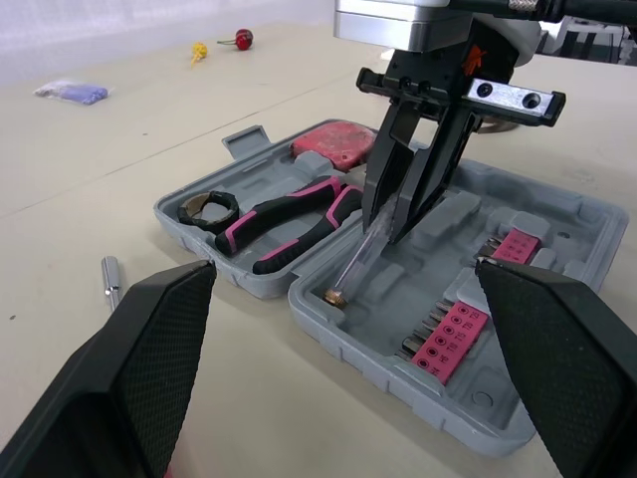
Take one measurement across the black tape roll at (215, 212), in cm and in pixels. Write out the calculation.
Physical span ≈ 4.4 cm
Endpoints: (177, 212), (239, 212)
Span in pixels = 239 - 177 = 62 px
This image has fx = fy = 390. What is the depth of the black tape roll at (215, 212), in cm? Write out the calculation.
Depth = focal length * physical span / span in pixels = 390 * 4.4 / 62 = 27.7 cm
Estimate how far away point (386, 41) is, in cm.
13.5
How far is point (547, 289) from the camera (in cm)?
7.2
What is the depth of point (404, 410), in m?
0.163
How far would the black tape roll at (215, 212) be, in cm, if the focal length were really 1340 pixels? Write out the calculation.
Depth = focal length * physical span / span in pixels = 1340 * 4.4 / 62 = 95.1 cm
